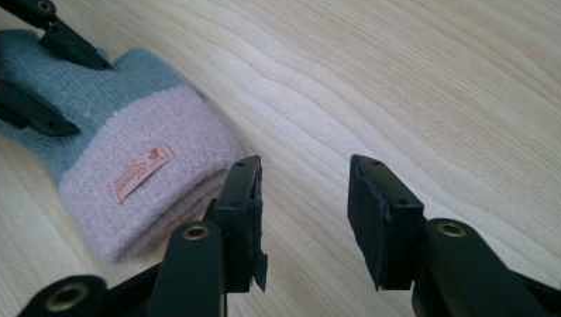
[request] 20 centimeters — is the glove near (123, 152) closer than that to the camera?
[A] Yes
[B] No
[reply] A
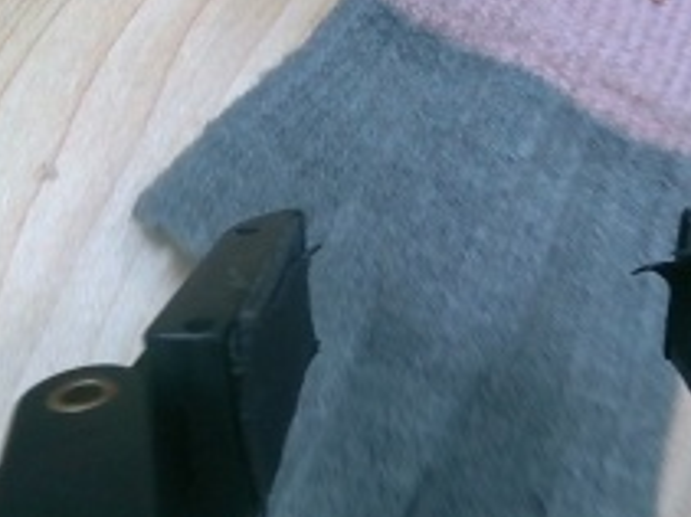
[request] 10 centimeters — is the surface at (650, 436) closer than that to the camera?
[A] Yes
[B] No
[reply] B
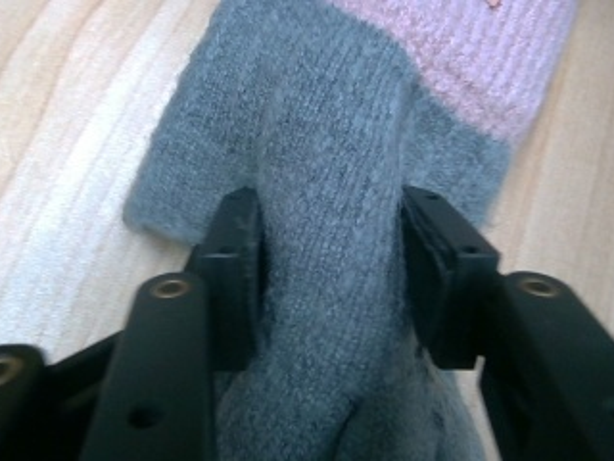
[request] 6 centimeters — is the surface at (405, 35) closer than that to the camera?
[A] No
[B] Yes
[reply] A
